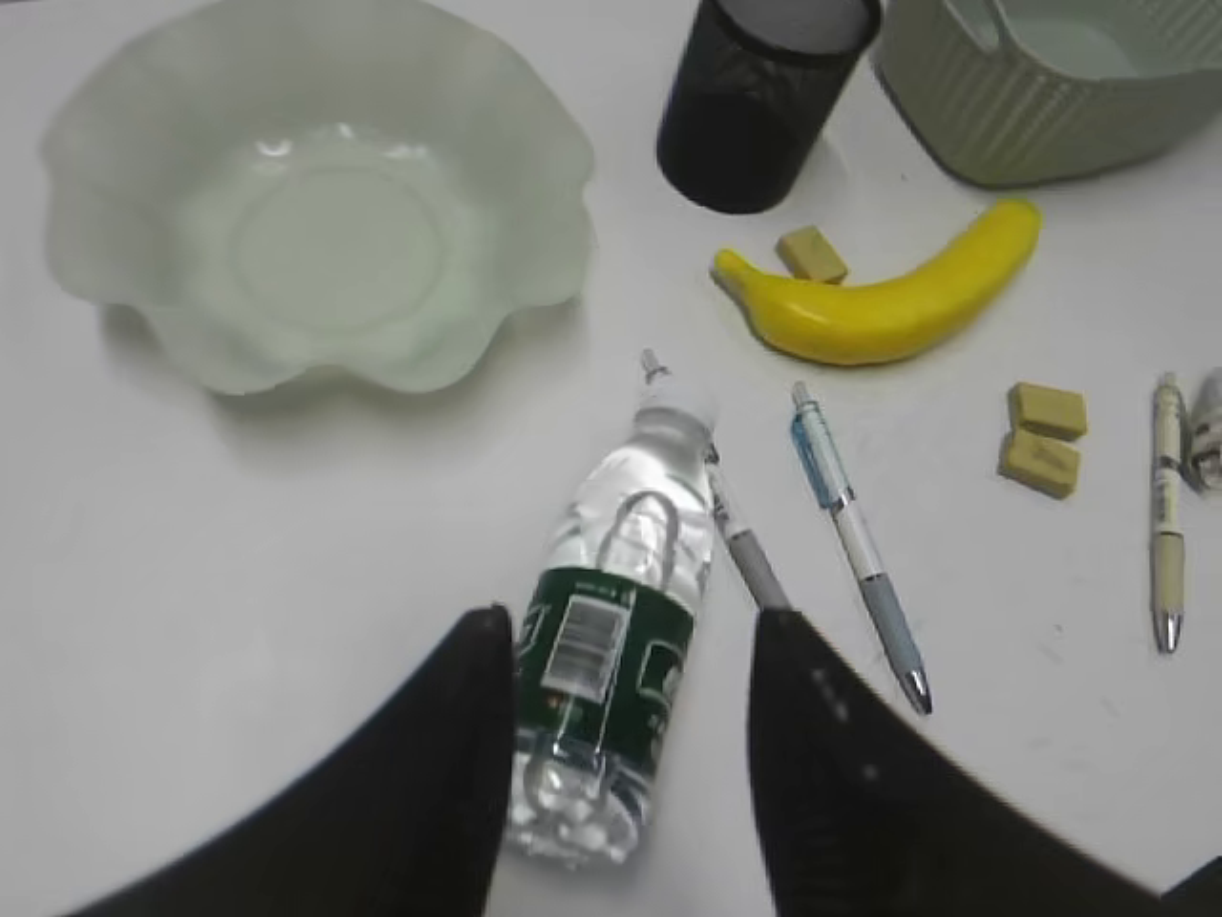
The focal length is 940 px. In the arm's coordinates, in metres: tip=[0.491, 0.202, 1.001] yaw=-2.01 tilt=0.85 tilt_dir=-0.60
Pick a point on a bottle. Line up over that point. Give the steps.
Bottle: at (617, 600)
Going straight down, the gripper lands at: (495, 817)
Error right in the picture ≈ 0.033 m
Error up in the picture ≈ 0.062 m
Picture right, in the arm's axes = (cos(yaw), sin(yaw)) = (cos(-2.01), sin(-2.01)) = (-0.425, -0.905)
Picture up, in the arm's axes = (-sin(yaw), cos(yaw)) = (0.905, -0.425)
Move = error right · picture right + error up · picture up = 0.033 · (-0.425, -0.905) + 0.062 · (0.905, -0.425) = (0.042, -0.056) m
Target = tip + move = (0.491, 0.202) + (0.042, -0.056) = (0.533, 0.146) m
Length of the move = √(0.042² + (-0.056)²) = 0.070 m
Lined up before moving (within 0.02 m)? 0.070 ≥ 0.02, so no
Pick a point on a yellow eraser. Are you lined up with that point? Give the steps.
Yellow eraser: at (1051, 411)
Going straight down, the gripper lands at: (495, 817)
Error right in the picture ≈ 0.242 m
Error up in the picture ≈ 0.176 m
Picture right, in the arm's axes = (cos(yaw), sin(yaw)) = (cos(-2.01), sin(-2.01)) = (-0.425, -0.905)
Picture up, in the arm's axes = (-sin(yaw), cos(yaw)) = (0.905, -0.425)
Move = error right · picture right + error up · picture up = 0.242 · (-0.425, -0.905) + 0.176 · (0.905, -0.425) = (0.056, -0.294) m
Target = tip + move = (0.491, 0.202) + (0.056, -0.294) = (0.547, -0.092) m
Length of the move = √(0.056² + (-0.294)²) = 0.299 m
Lined up (within 0.02 m)? 0.299 ≥ 0.02, so no
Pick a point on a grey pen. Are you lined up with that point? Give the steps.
Grey pen: at (812, 438)
Going straight down, the gripper lands at: (495, 817)
Error right in the picture ≈ 0.128 m
Error up in the picture ≈ 0.154 m
Picture right, in the arm's axes = (cos(yaw), sin(yaw)) = (cos(-2.01), sin(-2.01)) = (-0.425, -0.905)
Picture up, in the arm's axes = (-sin(yaw), cos(yaw)) = (0.905, -0.425)
Move = error right · picture right + error up · picture up = 0.128 · (-0.425, -0.905) + 0.154 · (0.905, -0.425) = (0.085, -0.181) m
Target = tip + move = (0.491, 0.202) + (0.085, -0.181) = (0.576, 0.021) m
Length of the move = √(0.085² + (-0.181)²) = 0.200 m
Lined up (within 0.02 m)? 0.200 ≥ 0.02, so no
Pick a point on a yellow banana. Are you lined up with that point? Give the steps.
Yellow banana: at (881, 323)
Going straight down, the gripper lands at: (495, 817)
Error right in the picture ≈ 0.156 m
Error up in the picture ≈ 0.204 m
Picture right, in the arm's axes = (cos(yaw), sin(yaw)) = (cos(-2.01), sin(-2.01)) = (-0.425, -0.905)
Picture up, in the arm's axes = (-sin(yaw), cos(yaw)) = (0.905, -0.425)
Move = error right · picture right + error up · picture up = 0.156 · (-0.425, -0.905) + 0.204 · (0.905, -0.425) = (0.118, -0.228) m
Target = tip + move = (0.491, 0.202) + (0.118, -0.228) = (0.609, -0.026) m
Length of the move = √(0.118² + (-0.228)²) = 0.257 m
Lined up (within 0.02 m)? 0.257 ≥ 0.02, so no
